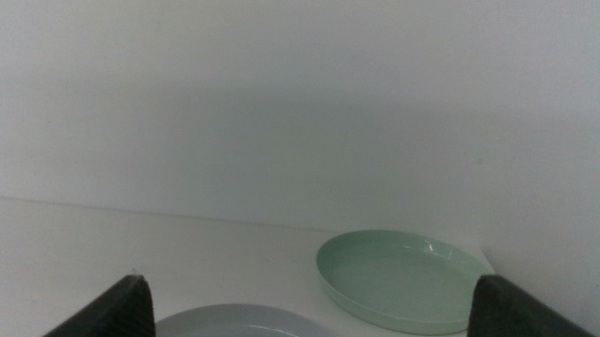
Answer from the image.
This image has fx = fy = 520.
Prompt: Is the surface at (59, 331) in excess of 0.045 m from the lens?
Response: yes

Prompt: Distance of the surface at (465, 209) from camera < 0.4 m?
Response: no

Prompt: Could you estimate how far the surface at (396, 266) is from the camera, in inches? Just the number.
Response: 23.6

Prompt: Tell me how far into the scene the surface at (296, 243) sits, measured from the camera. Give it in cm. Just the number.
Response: 62.1

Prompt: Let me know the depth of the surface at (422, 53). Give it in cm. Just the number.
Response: 59.9

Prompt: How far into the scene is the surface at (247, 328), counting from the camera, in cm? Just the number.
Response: 45.1

